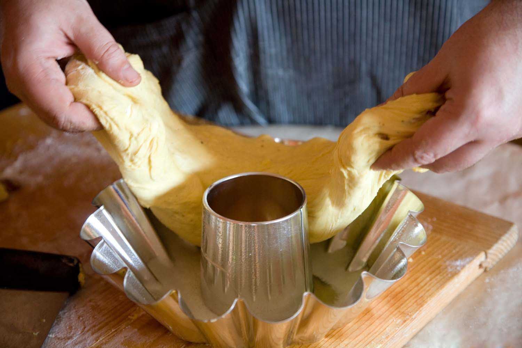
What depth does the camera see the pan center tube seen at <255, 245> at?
Close to 41.6 centimeters.

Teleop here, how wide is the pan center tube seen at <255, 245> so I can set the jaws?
Looks like 7.3 centimeters.

